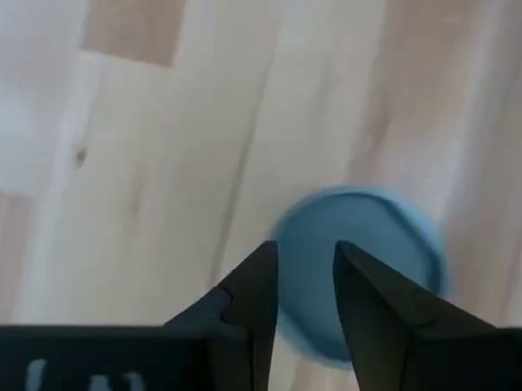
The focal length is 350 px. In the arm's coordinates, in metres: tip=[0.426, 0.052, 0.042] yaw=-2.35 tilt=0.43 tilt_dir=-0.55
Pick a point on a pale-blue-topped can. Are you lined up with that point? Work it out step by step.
Pale-blue-topped can: at (309, 261)
Going straight down, the gripper lands at: (309, 255)
Error right in the image: about 0.000 m
Error up in the image: about -0.001 m
Image right, in the arm's axes = (cos(yaw), sin(yaw)) = (cos(-2.35), sin(-2.35)) = (-0.703, -0.711)
Image up, in the arm's axes = (-sin(yaw), cos(yaw)) = (0.711, -0.703)
Move = error right * image right + error up * image up = 0.000 * (-0.703, -0.711) + (-0.001) * (0.711, -0.703) = (-0.001, 0.001) m
New position = tip + move = (0.426, 0.052) + (-0.001, 0.001) = (0.425, 0.053) m
Distance to move = sqrt((-0.001)^2 + 0.001^2) = 0.001 m
Lined up (within 0.02 m)? 0.001 < 0.02, so yes
